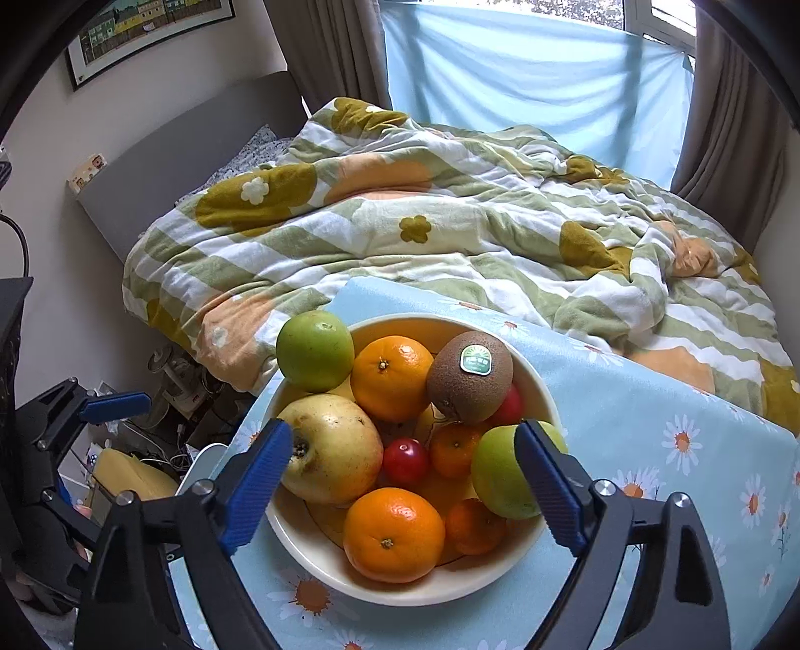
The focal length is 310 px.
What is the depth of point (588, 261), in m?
0.505
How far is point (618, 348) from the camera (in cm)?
38.9
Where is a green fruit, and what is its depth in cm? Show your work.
Location: (315, 353)
Edges: (299, 314), (330, 389)
Apparent size = √((330 − 299)² + (389 − 314)²) = 81 px
True size ≈ 5.1 cm
Distance = focal length × true size / apparent size = 310 × 5.1 / 81 = 19.5 cm
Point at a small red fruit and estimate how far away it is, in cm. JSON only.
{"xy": [509, 414], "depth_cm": 18.9}
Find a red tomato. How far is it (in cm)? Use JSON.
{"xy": [406, 463], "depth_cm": 17.2}
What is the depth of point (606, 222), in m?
0.601
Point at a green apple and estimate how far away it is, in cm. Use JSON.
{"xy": [501, 486], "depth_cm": 13.4}
